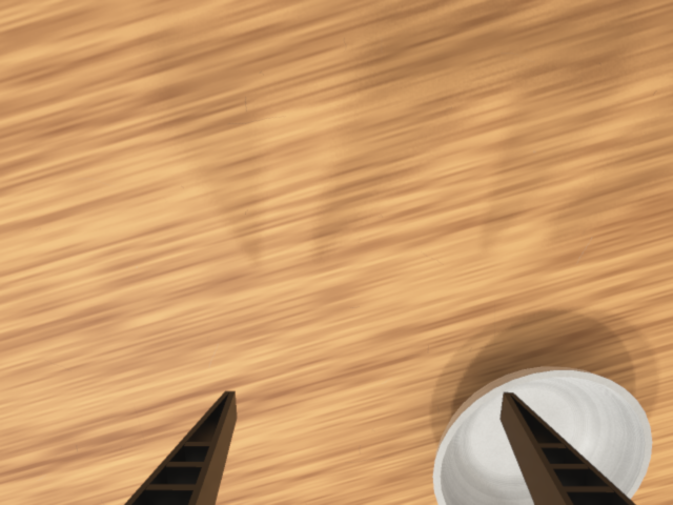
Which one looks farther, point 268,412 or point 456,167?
point 268,412

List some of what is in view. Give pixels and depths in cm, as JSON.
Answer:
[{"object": "bowl", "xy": [567, 408], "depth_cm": 23.6}]

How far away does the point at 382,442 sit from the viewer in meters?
0.24

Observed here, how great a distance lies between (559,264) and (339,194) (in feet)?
0.31

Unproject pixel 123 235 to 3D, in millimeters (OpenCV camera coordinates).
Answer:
(-79, -6, 200)

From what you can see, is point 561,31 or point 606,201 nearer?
point 561,31

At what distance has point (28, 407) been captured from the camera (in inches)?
8.73

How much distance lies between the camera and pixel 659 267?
0.22 metres

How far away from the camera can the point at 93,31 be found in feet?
0.58

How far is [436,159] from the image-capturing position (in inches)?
7.81

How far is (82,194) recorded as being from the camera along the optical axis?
0.19 metres

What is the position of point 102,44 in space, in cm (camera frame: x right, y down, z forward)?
(-7.7, -6.9, 17.7)

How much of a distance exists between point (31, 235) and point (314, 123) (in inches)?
4.42

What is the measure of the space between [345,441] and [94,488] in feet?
0.37

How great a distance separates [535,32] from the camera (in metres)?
0.19

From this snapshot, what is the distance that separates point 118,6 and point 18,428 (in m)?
0.17

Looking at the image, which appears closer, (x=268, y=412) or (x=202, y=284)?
(x=202, y=284)

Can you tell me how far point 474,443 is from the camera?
0.24m
